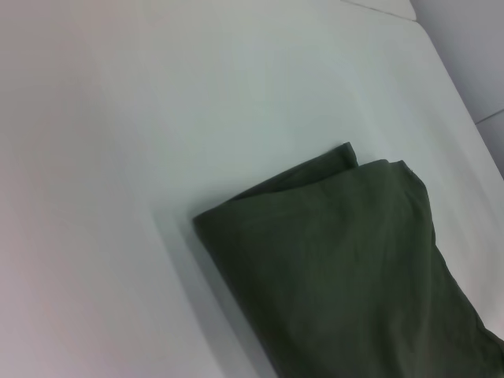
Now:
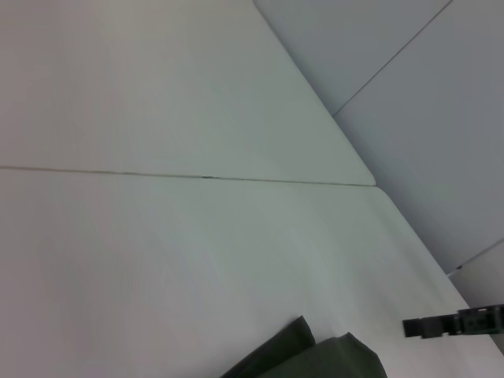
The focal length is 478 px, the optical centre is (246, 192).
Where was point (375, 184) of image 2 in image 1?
[415, 20]
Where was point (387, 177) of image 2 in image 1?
[429, 14]
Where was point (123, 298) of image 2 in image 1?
[144, 78]
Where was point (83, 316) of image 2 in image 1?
[102, 87]
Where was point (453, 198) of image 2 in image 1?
[499, 40]
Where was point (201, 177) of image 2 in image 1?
out of view
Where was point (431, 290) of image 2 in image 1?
[458, 135]
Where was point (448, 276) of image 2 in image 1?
[475, 125]
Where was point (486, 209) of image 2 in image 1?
out of view
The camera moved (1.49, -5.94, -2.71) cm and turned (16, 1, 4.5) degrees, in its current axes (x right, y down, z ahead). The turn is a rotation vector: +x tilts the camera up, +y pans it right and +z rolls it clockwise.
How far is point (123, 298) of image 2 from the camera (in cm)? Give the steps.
In image 1: (144, 78)
Lens distortion: small
With the camera's turn undone = (144, 78) rotated by (-16, -1, -4.5) degrees = (135, 222)
Disparity in y = 222 − 298 = -76 px
Pixels from centre = 222 − 192 = 30 px
Depth = (focal length × move down − pixels from centre × move ahead) / disparity = (478 × (-5.94) − 30 × (-2.71)) / (-76) = (-2839.32 − (-81.3)) / (-76) = -2758.02 / (-76) = 36.3 cm
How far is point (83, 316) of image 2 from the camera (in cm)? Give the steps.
In image 1: (102, 87)
Lens distortion: small
With the camera's turn undone = (102, 87) rotated by (-16, -1, -4.5) degrees = (93, 234)
Disparity in y = 234 − 316 = -82 px
Pixels from centre = 234 − 192 = 42 px
Depth = (focal length × move down − pixels from centre × move ahead) / disparity = (478 × (-5.94) − 42 × (-2.71)) / (-82) = (-2839.32 − (-113.82)) / (-82) = -2725.5 / (-82) = 33.2 cm
